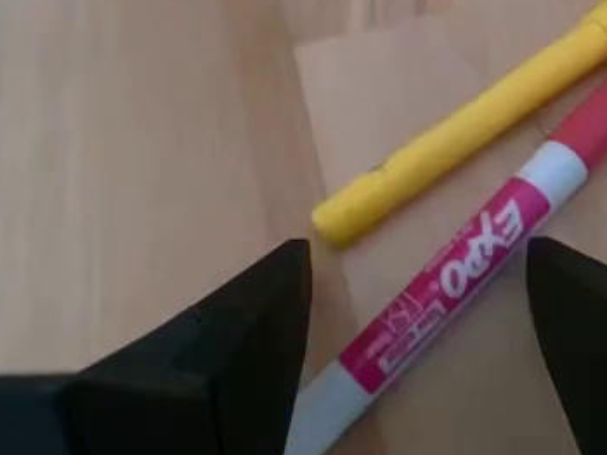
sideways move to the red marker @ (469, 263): right 0.3 in
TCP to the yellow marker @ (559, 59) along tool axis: 1.1 in
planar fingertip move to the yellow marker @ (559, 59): right 1.2 in, then up 1.4 in
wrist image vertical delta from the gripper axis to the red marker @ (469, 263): up 0.1 in
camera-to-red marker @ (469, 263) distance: 4.2 in
